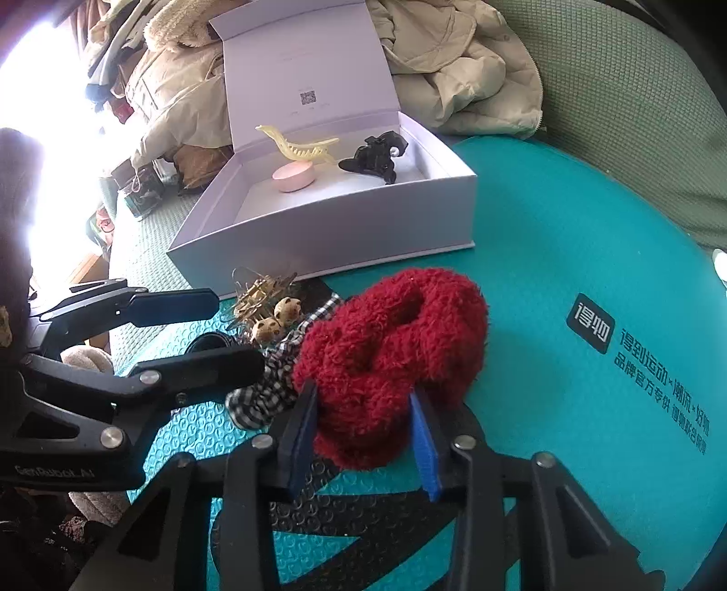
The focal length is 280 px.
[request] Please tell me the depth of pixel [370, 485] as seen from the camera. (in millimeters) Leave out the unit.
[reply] 122
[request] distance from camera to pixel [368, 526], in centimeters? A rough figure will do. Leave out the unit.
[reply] 11
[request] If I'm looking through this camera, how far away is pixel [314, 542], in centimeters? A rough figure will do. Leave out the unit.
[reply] 11
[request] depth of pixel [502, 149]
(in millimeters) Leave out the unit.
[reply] 304
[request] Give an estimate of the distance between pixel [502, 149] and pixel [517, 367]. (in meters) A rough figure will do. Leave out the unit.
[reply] 0.32
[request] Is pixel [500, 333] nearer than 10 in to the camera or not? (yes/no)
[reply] yes
